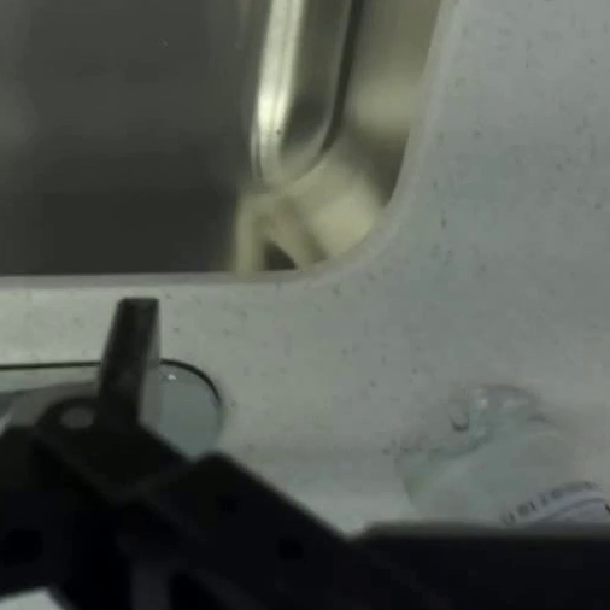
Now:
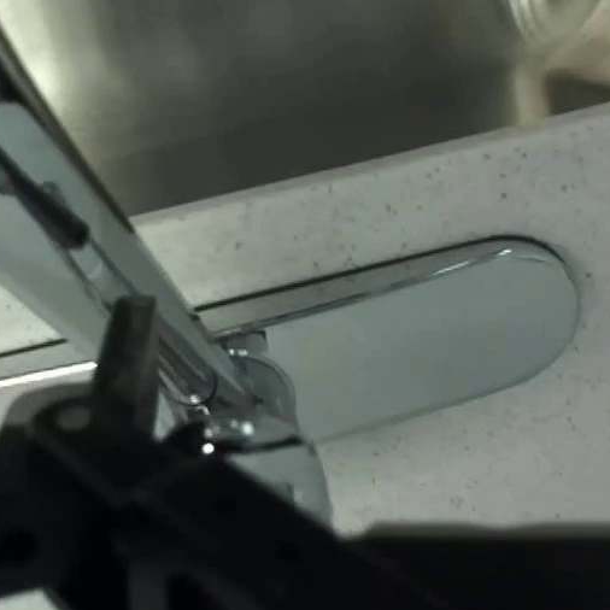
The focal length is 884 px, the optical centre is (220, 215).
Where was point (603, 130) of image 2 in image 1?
[266, 296]
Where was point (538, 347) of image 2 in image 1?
hidden
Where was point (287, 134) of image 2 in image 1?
[34, 202]
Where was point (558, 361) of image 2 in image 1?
hidden
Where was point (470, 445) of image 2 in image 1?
hidden
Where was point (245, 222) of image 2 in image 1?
out of view
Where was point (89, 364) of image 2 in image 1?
out of view
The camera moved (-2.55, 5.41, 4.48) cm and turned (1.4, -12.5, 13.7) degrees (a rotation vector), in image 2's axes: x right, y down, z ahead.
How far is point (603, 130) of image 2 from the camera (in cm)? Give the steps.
Same point in image 1: (266, 296)
Lens distortion: small
Corrected for the turn = (266, 296) rotated by (-1.4, 12.5, -13.7) degrees = (485, 284)
Shift in y = 284 - 130 = 154 px
Pixels from centre = 284 - 215 = 69 px
Depth = (focal length · move down - pixels from centre · move ahead) / shift = (884 · 5.41 - 69 · 4.48) / 154 = (4782.44 - 309.12) / 154 = 4473.32 / 154 = 29.0 cm
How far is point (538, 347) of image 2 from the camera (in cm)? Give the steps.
Same point in image 1: hidden, so can't triangulate
Depth by eye ≈ 31.6 cm
